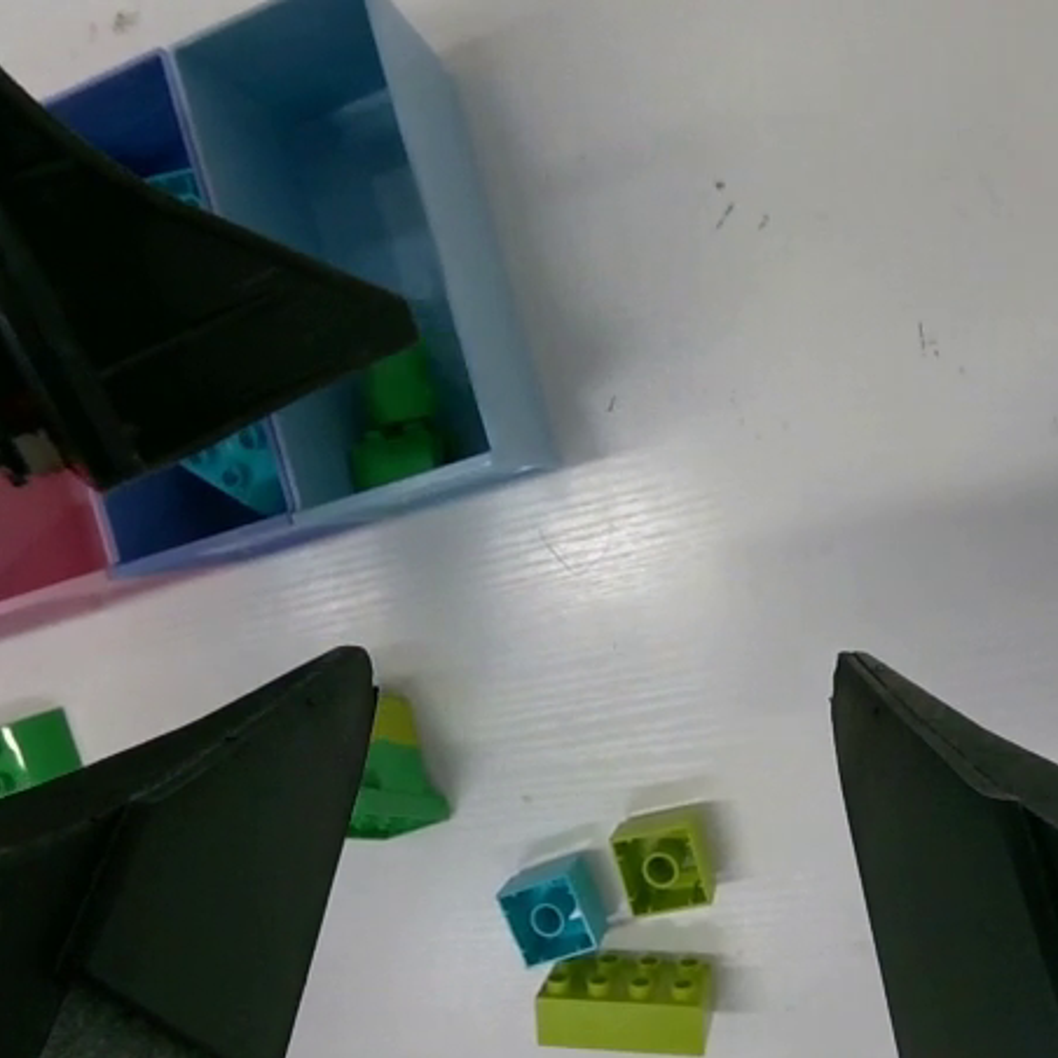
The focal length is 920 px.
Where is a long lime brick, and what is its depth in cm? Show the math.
Position in the image: (626, 1002)
Edge pixels: (537, 996), (710, 1006)
Size in the image = √((710 − 537)² + (1006 − 996)²) = 173 px
Actual size ≈ 6.5 cm
Distance from the camera = focal length × actual size / size in the image = 920 × 6.5 / 173 = 34.6 cm
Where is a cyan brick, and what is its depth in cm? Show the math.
Position in the image: (551, 909)
Edge pixels: (506, 923), (603, 894)
Size in the image = √((603 − 506)² + (923 − 894)²) = 101 px
Actual size ≈ 3.9 cm
Distance from the camera = focal length × actual size / size in the image = 920 × 3.9 / 101 = 35.5 cm
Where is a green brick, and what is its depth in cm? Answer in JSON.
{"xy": [5, 757], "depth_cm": 40.1}
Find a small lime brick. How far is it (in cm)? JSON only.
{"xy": [665, 860], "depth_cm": 34.7}
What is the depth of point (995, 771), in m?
0.093
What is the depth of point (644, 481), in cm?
35.3
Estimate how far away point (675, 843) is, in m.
0.342
